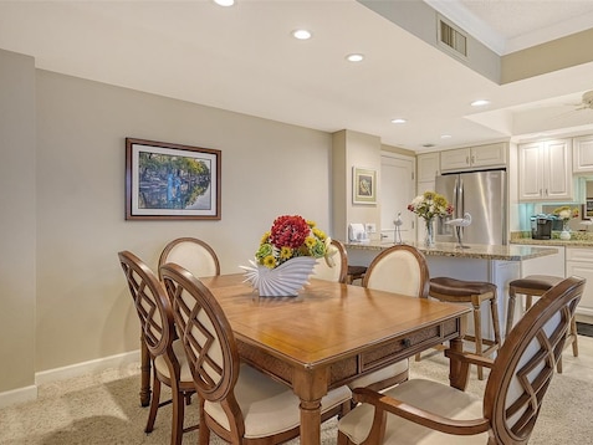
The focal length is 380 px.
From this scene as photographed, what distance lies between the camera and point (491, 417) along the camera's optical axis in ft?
3.13

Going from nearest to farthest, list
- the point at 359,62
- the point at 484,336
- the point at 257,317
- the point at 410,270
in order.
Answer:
the point at 257,317 → the point at 410,270 → the point at 359,62 → the point at 484,336

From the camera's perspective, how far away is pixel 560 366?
8.85 ft

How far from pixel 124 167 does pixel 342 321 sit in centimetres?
232

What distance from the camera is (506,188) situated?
15.0 ft

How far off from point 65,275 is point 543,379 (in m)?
2.94

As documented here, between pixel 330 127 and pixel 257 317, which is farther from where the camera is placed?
pixel 330 127

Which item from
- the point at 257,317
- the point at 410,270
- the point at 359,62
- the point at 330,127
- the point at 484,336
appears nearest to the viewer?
the point at 257,317

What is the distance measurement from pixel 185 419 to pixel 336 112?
2793 millimetres

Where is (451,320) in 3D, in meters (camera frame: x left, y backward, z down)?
(-0.67, -1.58, 0.42)

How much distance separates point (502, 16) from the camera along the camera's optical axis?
242 cm

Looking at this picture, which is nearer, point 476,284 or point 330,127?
point 476,284

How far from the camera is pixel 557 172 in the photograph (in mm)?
4366

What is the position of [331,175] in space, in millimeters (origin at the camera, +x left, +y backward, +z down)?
(-424, -4493, -555)

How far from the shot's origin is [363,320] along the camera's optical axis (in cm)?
149

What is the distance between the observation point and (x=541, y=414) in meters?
2.11

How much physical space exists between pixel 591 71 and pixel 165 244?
3.42 metres

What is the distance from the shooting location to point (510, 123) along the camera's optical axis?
4.46 meters

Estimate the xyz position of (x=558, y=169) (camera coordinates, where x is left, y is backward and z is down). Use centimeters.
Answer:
(-316, -436, -64)

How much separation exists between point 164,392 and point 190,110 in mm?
2271

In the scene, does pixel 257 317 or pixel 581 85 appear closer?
pixel 257 317

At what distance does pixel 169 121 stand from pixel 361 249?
80.8 inches

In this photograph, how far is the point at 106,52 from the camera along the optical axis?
244 centimetres
